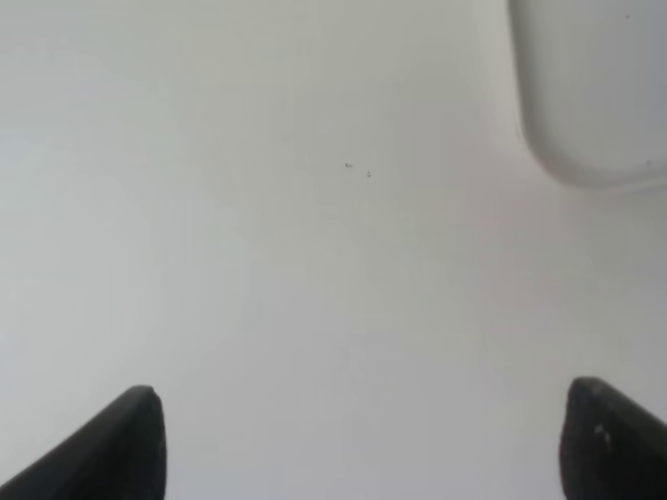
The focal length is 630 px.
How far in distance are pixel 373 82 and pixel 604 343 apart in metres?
0.144

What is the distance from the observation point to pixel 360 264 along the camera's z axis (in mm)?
262

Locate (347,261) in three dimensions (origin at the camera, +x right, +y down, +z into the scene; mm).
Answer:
(6, 6, 262)

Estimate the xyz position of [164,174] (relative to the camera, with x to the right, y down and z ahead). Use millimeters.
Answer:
(-69, -30, 261)

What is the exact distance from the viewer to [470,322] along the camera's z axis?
267mm

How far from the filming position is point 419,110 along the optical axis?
0.255m

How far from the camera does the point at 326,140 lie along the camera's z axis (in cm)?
25.7

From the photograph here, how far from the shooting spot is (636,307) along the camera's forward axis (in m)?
0.263

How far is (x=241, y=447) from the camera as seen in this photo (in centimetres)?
27.9

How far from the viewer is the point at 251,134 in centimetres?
25.7

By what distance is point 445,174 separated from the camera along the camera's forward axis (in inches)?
10.16

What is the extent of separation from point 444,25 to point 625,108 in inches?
3.10

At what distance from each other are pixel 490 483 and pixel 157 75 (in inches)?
8.65

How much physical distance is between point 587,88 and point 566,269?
7.2cm

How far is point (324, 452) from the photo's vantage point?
0.914 ft

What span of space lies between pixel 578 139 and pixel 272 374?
0.521 feet

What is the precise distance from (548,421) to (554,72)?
14.4 cm

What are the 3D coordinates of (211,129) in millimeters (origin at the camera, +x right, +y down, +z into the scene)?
(-49, -47, 257)
